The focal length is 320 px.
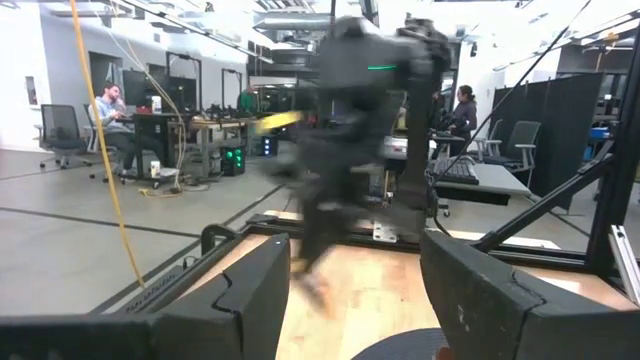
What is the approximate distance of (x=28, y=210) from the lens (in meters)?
3.194

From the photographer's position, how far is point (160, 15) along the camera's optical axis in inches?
202.33

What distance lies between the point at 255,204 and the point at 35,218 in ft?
6.754

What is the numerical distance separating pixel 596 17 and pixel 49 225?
7.005m

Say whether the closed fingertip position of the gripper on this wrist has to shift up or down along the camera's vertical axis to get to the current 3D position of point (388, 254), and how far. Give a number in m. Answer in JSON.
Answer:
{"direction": "down", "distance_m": 0.129}

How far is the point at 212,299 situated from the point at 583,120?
4378mm

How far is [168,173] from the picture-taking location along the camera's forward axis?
4334 millimetres

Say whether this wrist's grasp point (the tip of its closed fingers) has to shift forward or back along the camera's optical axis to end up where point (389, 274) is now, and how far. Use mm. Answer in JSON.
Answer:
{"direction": "forward", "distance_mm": 485}

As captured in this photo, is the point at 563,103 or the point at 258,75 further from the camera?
the point at 258,75

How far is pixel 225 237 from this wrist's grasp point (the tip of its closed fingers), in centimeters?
62.4

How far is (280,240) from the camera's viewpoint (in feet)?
0.314

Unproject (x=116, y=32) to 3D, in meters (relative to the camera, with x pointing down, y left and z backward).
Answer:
(-2.399, 3.277, -5.094)

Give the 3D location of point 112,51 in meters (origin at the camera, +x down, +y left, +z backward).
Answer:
(-2.111, 3.364, -5.131)

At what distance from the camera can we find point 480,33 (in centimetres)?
493.5

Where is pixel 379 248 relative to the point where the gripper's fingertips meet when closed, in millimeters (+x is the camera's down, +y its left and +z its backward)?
(123, -114, -597)

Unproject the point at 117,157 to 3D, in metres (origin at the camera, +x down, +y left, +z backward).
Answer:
(-0.372, 2.949, -4.620)

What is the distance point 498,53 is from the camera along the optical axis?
4.994 metres

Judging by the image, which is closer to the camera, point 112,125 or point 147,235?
point 147,235

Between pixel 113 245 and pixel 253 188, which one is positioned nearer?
pixel 113 245

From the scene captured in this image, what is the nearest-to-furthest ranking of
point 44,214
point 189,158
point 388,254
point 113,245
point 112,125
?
point 388,254, point 113,245, point 44,214, point 112,125, point 189,158

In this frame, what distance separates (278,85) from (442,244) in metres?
5.813

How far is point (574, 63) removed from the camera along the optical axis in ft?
15.490

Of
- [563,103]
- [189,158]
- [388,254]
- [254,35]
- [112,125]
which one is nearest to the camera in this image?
[388,254]

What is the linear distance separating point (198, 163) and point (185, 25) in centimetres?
233.0

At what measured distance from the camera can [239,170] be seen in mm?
5227

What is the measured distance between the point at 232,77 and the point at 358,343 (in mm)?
5798

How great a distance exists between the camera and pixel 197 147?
192.83 inches
